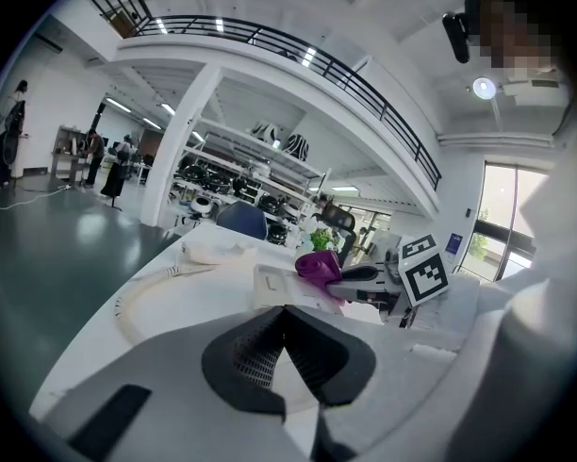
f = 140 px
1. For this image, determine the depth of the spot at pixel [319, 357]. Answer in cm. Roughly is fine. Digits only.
7
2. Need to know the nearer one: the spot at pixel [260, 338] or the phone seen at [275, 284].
spot at pixel [260, 338]
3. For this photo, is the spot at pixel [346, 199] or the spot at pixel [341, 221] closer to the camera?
spot at pixel [341, 221]
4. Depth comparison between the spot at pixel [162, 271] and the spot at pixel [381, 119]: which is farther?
spot at pixel [381, 119]
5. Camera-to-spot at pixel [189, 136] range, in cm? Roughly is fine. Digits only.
140
